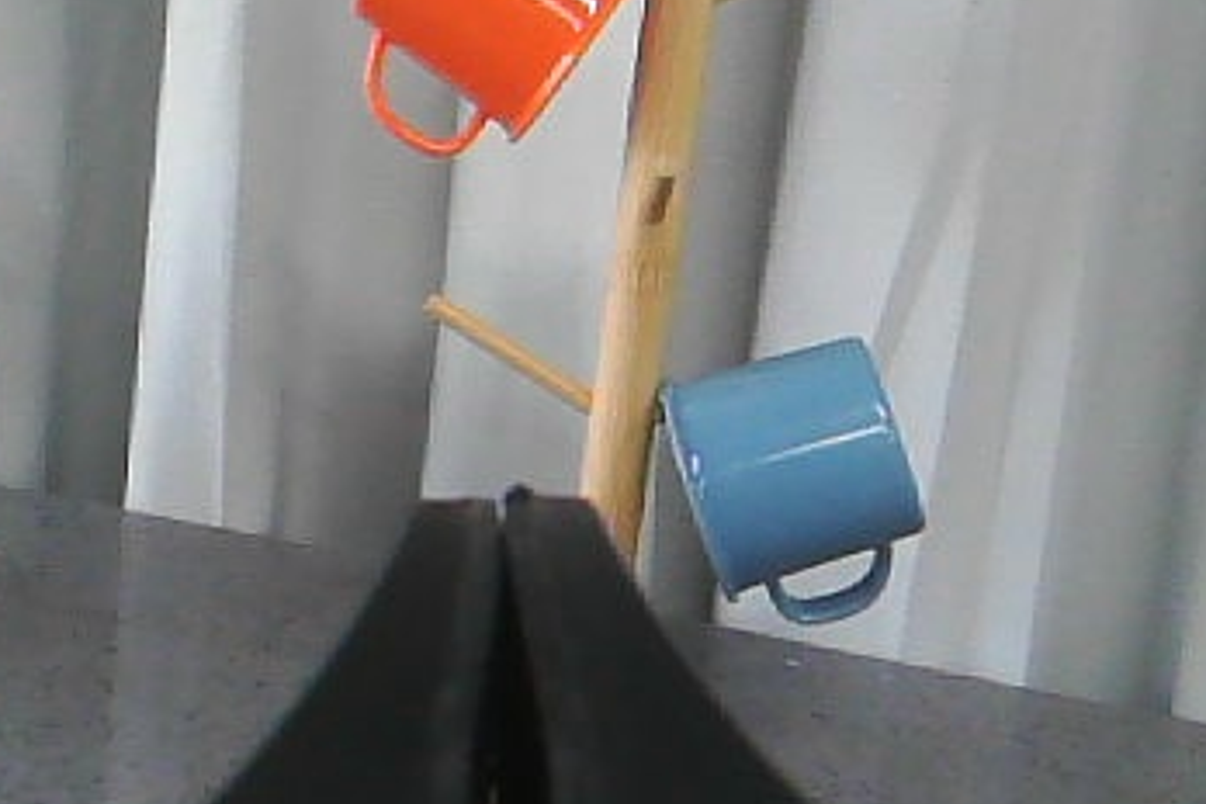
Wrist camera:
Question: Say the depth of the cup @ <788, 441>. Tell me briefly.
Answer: The estimated depth of the cup @ <788, 441> from the camera is 531 mm.

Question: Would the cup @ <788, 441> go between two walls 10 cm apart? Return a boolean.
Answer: True

